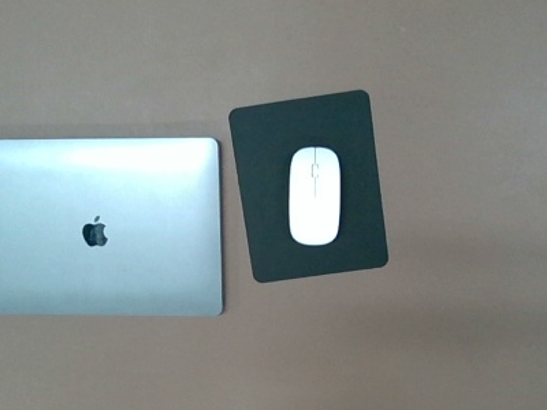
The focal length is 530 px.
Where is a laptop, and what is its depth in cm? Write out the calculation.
Pixel: (90, 226)
Endpoints: (92, 138), (92, 313)
Span in the image = 313 - 138 = 175 px
Real span: about 21.1 cm
Distance = focal length * real span / span in the image = 530 * 21.1 / 175 = 63.9 cm
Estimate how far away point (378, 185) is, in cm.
62.2
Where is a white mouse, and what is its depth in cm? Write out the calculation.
Pixel: (315, 171)
Endpoints: (314, 146), (314, 245)
Span in the image = 245 - 146 = 99 px
Real span: about 11.3 cm
Distance = focal length * real span / span in the image = 530 * 11.3 / 99 = 60.5 cm
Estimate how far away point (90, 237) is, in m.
0.634
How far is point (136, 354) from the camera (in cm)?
66.0
